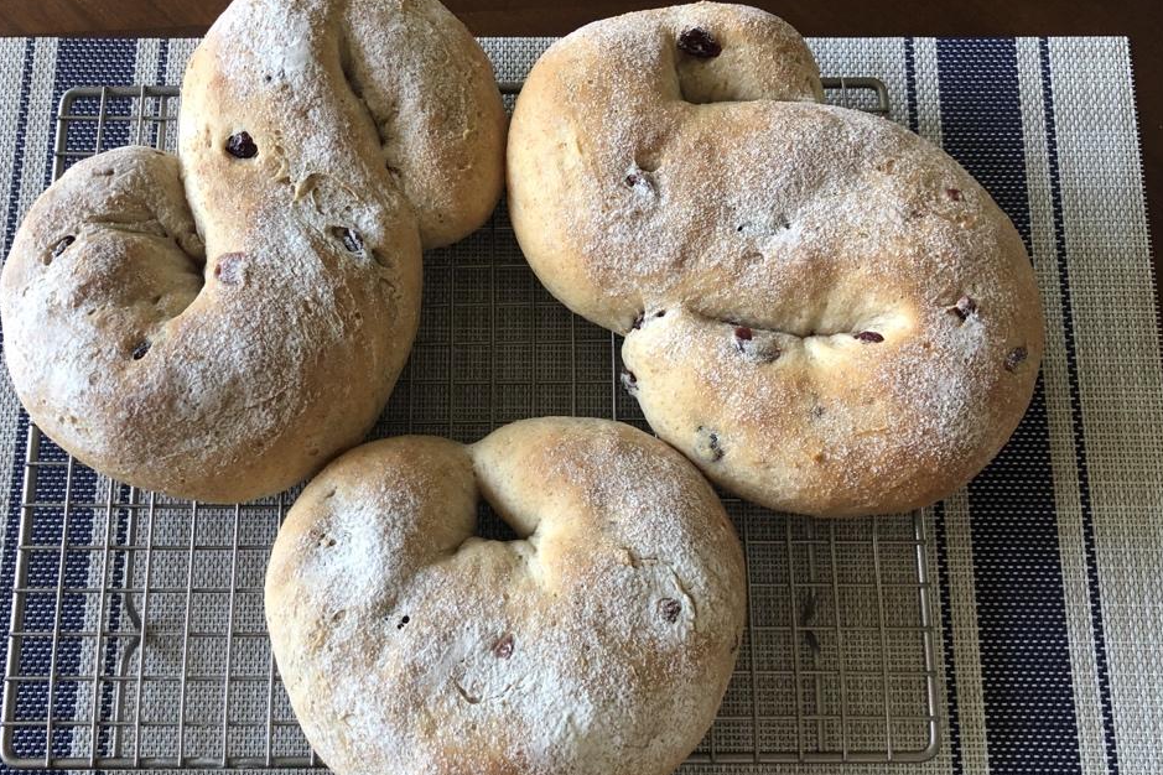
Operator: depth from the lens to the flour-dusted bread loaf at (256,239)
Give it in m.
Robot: roughly 0.526m
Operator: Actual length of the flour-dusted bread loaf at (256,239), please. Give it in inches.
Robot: roughly 8.7in
